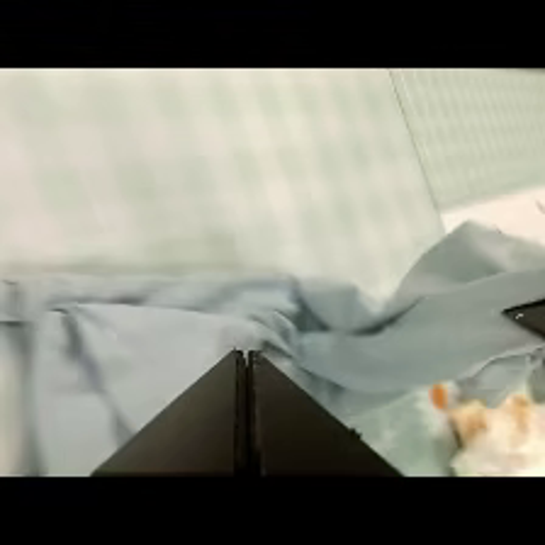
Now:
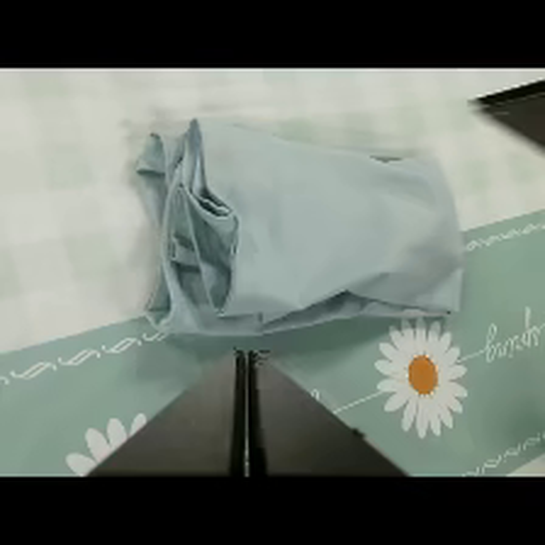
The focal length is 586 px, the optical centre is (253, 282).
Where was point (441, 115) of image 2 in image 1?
[299, 227]
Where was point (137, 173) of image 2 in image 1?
out of view
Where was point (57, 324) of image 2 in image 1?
out of view
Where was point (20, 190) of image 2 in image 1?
out of view
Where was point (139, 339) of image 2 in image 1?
out of view
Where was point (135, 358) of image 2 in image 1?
out of view
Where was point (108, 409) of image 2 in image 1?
out of view
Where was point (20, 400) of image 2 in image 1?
out of view
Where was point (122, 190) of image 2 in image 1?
out of view
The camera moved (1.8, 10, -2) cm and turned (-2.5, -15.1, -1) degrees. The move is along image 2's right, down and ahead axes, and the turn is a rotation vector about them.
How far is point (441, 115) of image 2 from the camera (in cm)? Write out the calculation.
Match in image 1: (299, 227)
Lens distortion: small
Corrected for the turn = (299, 227) rotated by (2.5, 15.1, 1) degrees = (464, 199)
Shift in y = 199 - 115 = 84 px
Pixels from centre = 199 - 282 = -83 px
Depth = (focal length · move down - pixels from centre · move ahead) / shift = (586 · 10 - (-83) · (-2)) / 84 = (5860 - 166) / 84 = 5694 / 84 = 67.8 cm
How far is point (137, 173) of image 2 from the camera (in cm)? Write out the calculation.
Match in image 1: out of view, so can't triangulate
Depth by eye ≈ 50.3 cm
